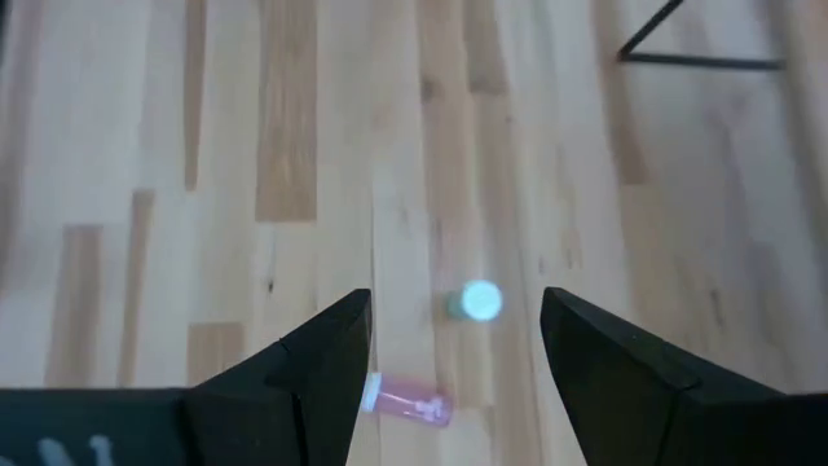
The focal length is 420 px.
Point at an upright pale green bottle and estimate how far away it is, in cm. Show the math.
Position in the image: (480, 302)
Edges: (474, 280), (474, 320)
Size in the image = 320 − 280 = 40 px
Actual size ≈ 2.6 cm
Distance = focal length × actual size / size in the image = 420 × 2.6 / 40 = 27.3 cm
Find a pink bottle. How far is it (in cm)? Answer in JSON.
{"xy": [408, 399], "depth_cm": 30.0}
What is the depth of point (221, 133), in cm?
32.7
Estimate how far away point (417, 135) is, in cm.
35.4
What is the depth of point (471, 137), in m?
0.361
